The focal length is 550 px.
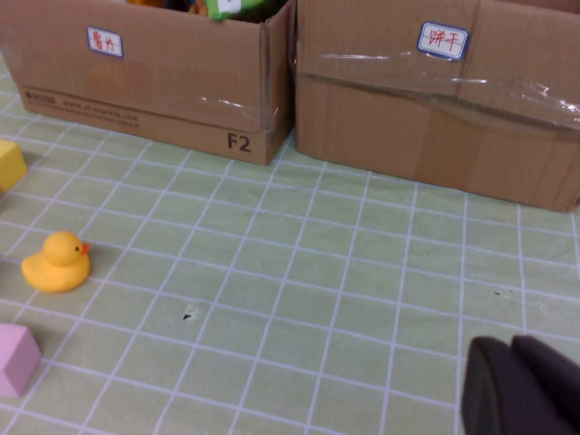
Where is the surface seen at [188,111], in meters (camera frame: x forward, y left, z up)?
(0.550, 0.100, 0.119)

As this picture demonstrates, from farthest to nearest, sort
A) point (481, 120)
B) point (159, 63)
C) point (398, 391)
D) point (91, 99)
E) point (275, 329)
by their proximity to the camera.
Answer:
1. point (91, 99)
2. point (159, 63)
3. point (481, 120)
4. point (275, 329)
5. point (398, 391)

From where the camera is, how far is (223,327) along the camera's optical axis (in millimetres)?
426

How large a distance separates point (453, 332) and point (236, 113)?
0.280m

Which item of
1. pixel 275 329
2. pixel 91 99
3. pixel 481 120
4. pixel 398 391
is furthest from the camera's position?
pixel 91 99

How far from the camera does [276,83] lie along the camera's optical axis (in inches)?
20.41

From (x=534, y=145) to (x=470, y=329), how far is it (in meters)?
0.175

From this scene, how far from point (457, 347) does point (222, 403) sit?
17.8 centimetres

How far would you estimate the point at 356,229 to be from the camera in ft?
1.660

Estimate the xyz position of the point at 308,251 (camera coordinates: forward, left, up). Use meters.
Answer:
(0.485, -0.018, -0.019)

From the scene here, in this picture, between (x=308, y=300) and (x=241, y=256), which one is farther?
(x=241, y=256)

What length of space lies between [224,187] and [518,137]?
10.82 inches

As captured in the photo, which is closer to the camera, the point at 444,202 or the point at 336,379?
the point at 336,379

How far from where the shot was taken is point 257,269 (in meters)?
0.469

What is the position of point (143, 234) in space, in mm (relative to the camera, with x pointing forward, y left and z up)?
(500, 131, -4)

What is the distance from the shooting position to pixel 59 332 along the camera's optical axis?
422mm

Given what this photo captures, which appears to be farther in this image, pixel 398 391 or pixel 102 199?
pixel 102 199

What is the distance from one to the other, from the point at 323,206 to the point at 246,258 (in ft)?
0.325

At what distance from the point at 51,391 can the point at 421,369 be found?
0.263 m

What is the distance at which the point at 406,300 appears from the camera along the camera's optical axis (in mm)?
447

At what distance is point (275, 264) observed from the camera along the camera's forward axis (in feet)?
1.556

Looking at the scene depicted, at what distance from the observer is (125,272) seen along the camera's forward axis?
466 mm

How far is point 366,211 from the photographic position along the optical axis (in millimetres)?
524
